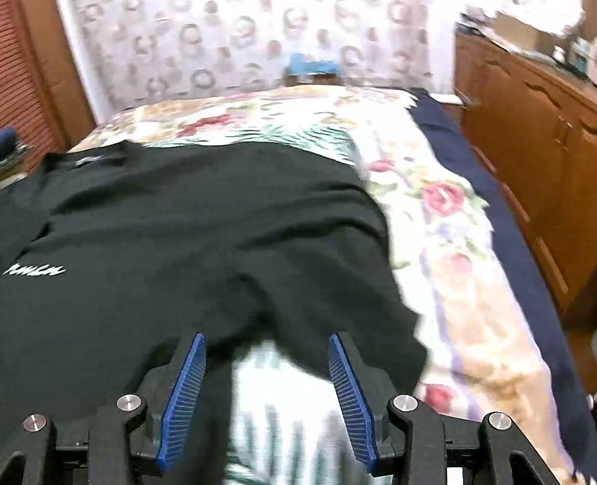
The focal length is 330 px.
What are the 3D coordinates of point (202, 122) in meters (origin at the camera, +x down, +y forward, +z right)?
(-0.452, 1.156, -0.347)

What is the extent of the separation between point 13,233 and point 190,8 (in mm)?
1959

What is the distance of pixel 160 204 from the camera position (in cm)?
25.6

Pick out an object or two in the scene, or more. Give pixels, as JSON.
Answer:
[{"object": "bed", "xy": [457, 234]}, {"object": "wooden cabinet", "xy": [580, 159]}]

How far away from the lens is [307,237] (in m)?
0.200

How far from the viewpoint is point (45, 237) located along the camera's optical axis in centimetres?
24.1

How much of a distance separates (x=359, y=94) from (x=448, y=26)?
3.383 ft

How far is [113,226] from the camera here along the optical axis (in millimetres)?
237

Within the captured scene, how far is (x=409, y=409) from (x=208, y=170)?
25.5cm

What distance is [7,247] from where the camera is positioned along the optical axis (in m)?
0.243

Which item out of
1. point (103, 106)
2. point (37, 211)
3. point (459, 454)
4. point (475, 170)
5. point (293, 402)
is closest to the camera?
point (459, 454)

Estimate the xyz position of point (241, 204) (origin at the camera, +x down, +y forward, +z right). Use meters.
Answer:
(-0.027, 0.234, -0.040)

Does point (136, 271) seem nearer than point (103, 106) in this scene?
Yes

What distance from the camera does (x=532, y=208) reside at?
1.193 meters

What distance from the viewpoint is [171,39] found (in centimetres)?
170.8

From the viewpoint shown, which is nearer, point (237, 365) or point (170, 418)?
point (170, 418)

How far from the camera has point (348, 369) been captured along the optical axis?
0.091 metres

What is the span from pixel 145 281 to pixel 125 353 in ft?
0.178
